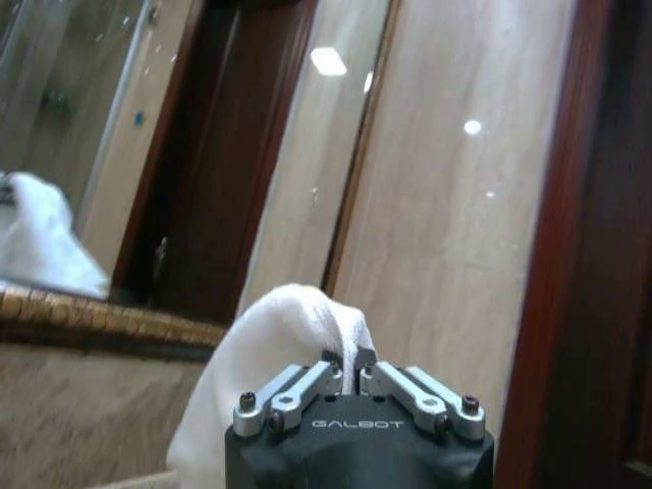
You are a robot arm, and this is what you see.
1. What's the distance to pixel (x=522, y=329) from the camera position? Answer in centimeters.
Roughly 60.9cm.
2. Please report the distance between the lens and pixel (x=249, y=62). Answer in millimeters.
Its depth is about 1354mm.
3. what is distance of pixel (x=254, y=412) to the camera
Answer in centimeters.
Pixel (x=254, y=412) sits about 12.0cm away.
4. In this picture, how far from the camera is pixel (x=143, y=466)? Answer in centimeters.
I'd estimate 38.2cm.
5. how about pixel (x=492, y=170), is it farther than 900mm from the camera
no
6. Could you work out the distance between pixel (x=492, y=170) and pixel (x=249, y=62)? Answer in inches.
Around 41.0in.
